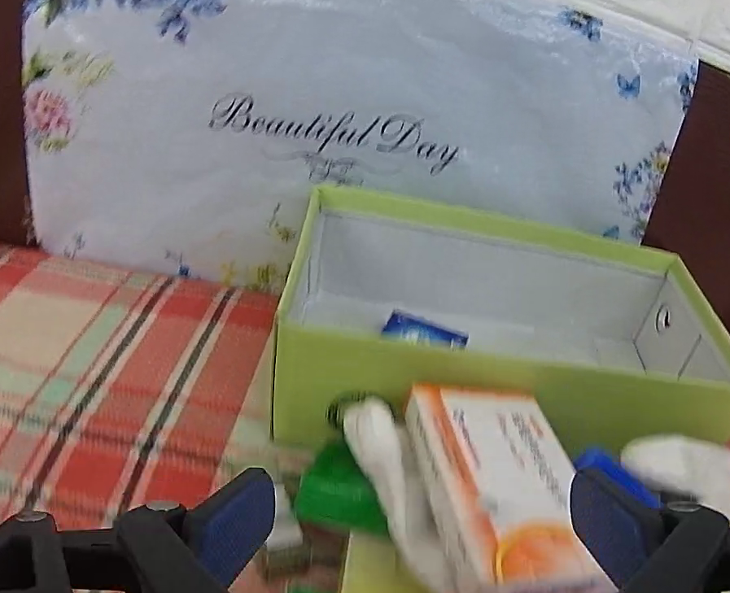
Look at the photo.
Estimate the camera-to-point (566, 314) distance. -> Looks like 451 mm.
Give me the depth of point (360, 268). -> The camera is 440 mm from point (360, 268).
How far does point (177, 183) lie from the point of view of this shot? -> Its depth is about 430 mm.
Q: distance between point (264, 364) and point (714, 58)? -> About 394 mm apart.
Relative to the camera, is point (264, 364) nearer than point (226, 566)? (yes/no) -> no
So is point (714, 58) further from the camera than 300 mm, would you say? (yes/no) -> yes
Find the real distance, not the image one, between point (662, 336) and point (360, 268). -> 234 mm or so.
